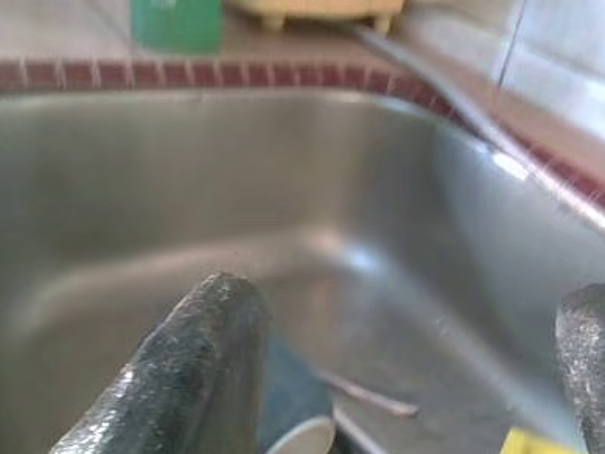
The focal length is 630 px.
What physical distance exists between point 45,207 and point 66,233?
2.3 centimetres

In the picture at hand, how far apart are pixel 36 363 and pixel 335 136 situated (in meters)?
0.257

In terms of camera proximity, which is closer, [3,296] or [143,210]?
[3,296]

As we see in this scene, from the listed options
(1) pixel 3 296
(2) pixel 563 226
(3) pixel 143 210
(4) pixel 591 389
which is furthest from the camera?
(3) pixel 143 210

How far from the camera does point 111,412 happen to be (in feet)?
0.214

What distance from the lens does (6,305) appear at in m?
0.407

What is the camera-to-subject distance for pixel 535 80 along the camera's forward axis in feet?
1.565

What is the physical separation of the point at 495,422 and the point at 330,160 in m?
0.230

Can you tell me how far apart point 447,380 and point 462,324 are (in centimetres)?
4.4

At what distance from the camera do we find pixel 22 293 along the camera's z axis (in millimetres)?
416

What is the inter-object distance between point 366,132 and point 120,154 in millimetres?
176

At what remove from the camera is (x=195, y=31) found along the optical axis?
445mm

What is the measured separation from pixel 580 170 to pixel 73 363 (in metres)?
0.340

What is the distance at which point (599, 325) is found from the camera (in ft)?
0.270

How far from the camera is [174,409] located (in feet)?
0.211

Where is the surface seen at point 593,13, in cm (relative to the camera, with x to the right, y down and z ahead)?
(20.6, -15.2, 42.8)

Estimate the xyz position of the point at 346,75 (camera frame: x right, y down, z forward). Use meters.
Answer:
(0.035, -0.115, 0.483)

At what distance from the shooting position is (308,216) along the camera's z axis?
19.99 inches

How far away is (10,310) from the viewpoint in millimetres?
408

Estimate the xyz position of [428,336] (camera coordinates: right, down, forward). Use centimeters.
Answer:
(9.3, 8.0, 44.7)

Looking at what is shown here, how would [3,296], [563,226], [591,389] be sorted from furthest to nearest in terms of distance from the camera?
1. [3,296]
2. [563,226]
3. [591,389]

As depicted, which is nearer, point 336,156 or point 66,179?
point 66,179

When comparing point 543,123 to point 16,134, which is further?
point 543,123
